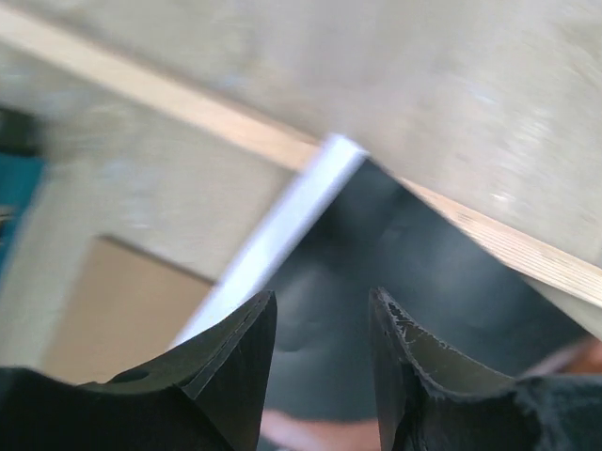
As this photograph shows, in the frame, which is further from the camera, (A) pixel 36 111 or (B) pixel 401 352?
(A) pixel 36 111

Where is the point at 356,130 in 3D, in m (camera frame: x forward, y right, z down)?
(0.213, 0.030, -0.051)

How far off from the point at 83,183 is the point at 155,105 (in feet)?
0.203

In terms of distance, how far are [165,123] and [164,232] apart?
5.7 centimetres

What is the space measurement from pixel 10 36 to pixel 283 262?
0.164 m

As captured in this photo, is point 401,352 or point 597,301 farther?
point 597,301

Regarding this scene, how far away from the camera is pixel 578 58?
7.98 inches

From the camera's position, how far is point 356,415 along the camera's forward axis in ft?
0.722

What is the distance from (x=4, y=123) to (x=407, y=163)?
19.2cm

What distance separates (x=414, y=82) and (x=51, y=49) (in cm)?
17.5

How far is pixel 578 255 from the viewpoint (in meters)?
0.210

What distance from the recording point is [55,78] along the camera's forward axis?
0.220 meters

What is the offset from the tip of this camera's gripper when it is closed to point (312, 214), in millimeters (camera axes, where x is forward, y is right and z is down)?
(66, -1, -32)

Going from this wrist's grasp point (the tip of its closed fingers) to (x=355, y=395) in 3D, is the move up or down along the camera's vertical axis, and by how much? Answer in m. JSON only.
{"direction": "down", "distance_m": 0.067}

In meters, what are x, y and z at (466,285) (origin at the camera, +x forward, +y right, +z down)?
(0.210, 0.090, 0.032)

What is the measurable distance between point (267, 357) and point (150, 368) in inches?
2.04

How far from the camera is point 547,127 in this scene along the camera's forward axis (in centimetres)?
20.6

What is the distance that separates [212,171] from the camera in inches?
8.61

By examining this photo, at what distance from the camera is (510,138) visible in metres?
0.208

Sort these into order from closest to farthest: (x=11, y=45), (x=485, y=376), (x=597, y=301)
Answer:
1. (x=485, y=376)
2. (x=597, y=301)
3. (x=11, y=45)

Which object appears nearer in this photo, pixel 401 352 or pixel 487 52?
pixel 401 352

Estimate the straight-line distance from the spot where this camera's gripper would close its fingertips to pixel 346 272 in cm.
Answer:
6.9

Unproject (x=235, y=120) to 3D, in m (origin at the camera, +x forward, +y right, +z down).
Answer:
(0.197, -0.030, -0.050)

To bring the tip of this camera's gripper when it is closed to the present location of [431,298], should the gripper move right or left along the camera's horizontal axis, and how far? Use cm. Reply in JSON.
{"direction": "right", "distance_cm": 6.3}

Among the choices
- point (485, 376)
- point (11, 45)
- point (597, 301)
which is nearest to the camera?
point (485, 376)

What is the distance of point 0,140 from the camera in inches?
7.72

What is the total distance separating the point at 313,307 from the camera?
0.711 ft
